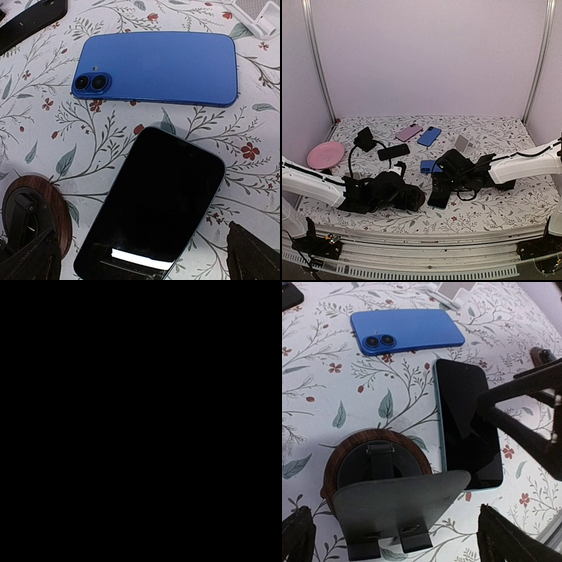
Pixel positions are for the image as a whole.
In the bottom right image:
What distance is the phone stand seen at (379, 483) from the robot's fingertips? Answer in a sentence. The phone stand seen at (379, 483) is located 3.2 centimetres from the end effector's fingertips.
